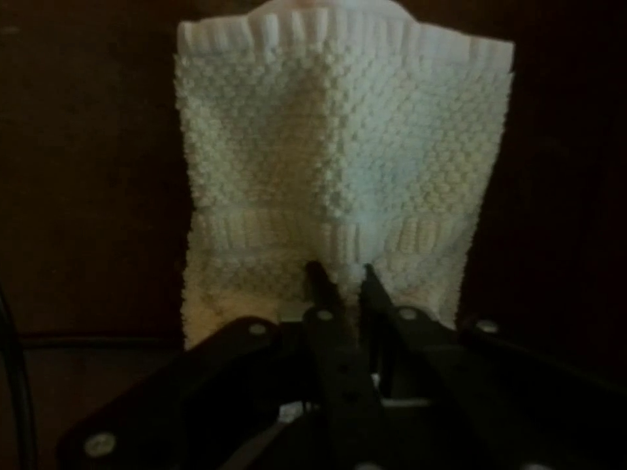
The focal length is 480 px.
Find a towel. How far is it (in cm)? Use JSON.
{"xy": [343, 151], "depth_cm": 14.7}
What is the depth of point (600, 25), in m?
0.205
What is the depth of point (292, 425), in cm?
9.2
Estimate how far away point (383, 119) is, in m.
0.151
